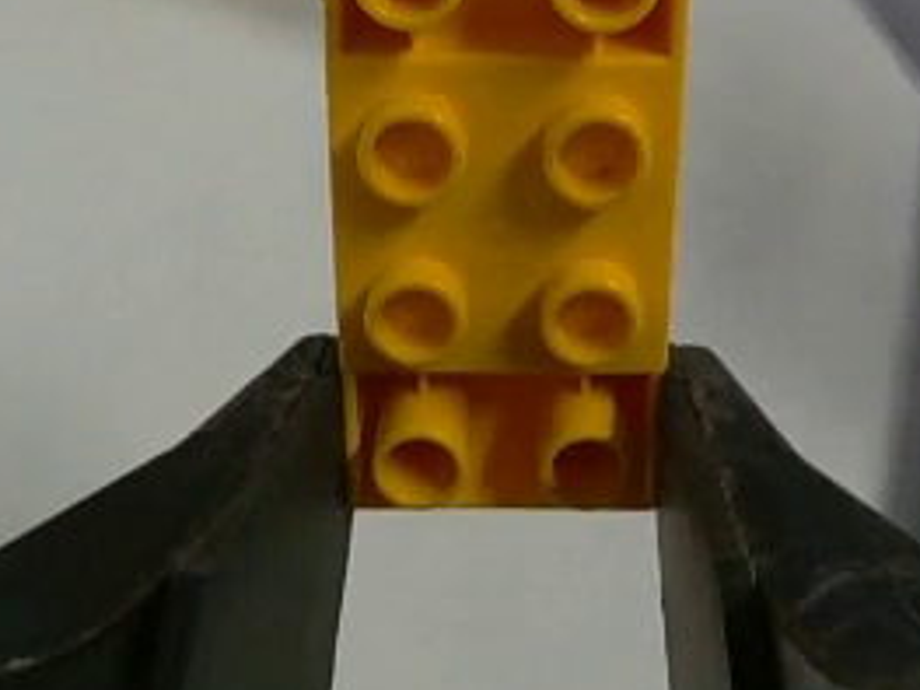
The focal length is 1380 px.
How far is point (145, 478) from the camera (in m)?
0.10
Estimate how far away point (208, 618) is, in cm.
8.6
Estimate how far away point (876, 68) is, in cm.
71.7
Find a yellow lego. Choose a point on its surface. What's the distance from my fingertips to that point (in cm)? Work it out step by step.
Where the fingertips would meet: at (504, 375), depth ≈ 14.9 cm
Yellow lego: at (505, 12), depth ≈ 12.6 cm
Forward = object depth − fingertip depth = 12.6 − 14.9 = -2.3 cm
Right of the fingertips ≈ 0.1 cm
Down from the fingertips ≈ -3.6 cm
Distance = √(forward² + right² + down²) = √((-2.3)² + 0.1² + (-3.6)²) = 4.3 cm
